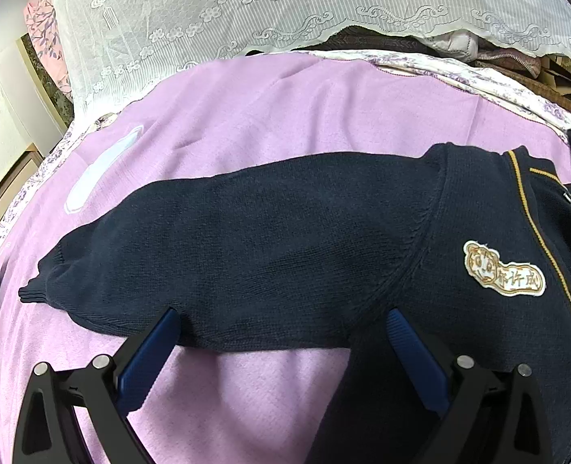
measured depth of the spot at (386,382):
8.5cm.
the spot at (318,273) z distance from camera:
11.4cm.
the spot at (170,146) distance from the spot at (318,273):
20.2cm.
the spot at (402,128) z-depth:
19.2cm.
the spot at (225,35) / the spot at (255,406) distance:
64.4cm.
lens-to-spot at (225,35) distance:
43.1cm.
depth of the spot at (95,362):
5.7cm.
